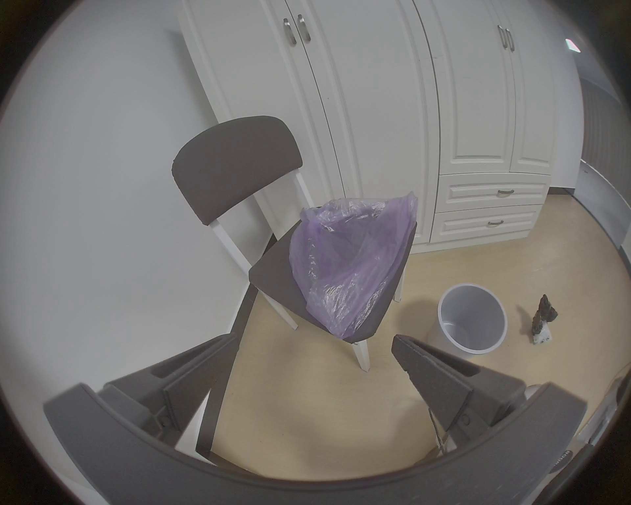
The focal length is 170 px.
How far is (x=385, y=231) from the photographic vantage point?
366mm

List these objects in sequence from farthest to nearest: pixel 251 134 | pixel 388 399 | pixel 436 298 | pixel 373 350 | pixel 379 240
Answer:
1. pixel 436 298
2. pixel 373 350
3. pixel 388 399
4. pixel 251 134
5. pixel 379 240

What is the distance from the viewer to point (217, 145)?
33.7 cm

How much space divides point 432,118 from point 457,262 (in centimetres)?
70.0

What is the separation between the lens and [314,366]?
616 millimetres

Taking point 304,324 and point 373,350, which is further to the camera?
point 304,324

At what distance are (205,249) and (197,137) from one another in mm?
511

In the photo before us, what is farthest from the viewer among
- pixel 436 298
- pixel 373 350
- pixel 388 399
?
pixel 436 298

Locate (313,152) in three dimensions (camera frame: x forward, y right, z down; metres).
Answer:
(0.581, -0.006, -0.376)

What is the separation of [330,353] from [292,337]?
7.65 inches

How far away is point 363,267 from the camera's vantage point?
29.9 centimetres

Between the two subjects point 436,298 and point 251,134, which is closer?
point 251,134

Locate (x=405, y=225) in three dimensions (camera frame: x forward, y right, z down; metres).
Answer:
(0.358, 0.205, -0.063)

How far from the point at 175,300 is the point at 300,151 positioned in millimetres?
728

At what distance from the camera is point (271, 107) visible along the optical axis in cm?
47.1

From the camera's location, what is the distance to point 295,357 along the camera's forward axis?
26.12 inches

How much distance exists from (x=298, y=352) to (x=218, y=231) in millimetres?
585

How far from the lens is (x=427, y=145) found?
491 millimetres

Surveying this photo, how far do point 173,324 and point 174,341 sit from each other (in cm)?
6.4

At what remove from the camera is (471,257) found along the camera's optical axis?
729mm

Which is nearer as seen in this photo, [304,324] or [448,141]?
[448,141]

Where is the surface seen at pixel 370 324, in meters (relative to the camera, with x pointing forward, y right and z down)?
(0.265, 0.092, 0.120)

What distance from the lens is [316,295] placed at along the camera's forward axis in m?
0.28
